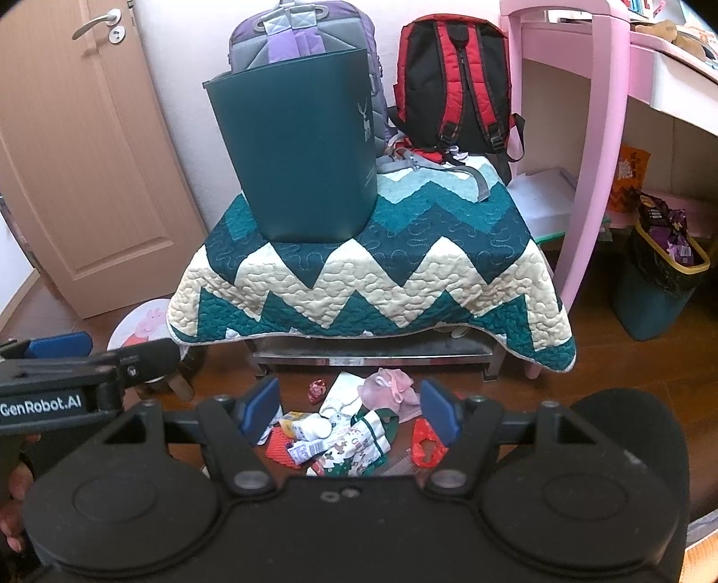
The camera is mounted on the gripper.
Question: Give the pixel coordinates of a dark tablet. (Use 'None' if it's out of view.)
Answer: None

Question: Need the camera-distance difference: the surface at 124,302 minus the surface at 275,135. Answer in cm. Tell me briefly.
Answer: Looks like 71.8 cm.

